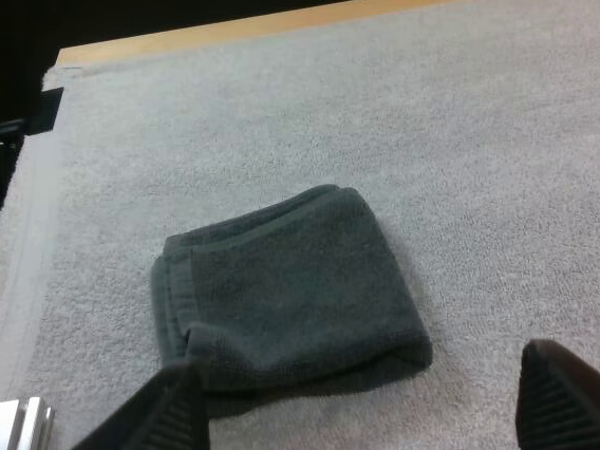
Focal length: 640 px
the folded towel at x=289, y=294 camera depth: 36.8 cm
3D dist the spot at pixel x=295, y=330 to the folded towel at x=289, y=294: 2.8 cm
the spot at pixel x=269, y=361 camera distance: 33.0 cm
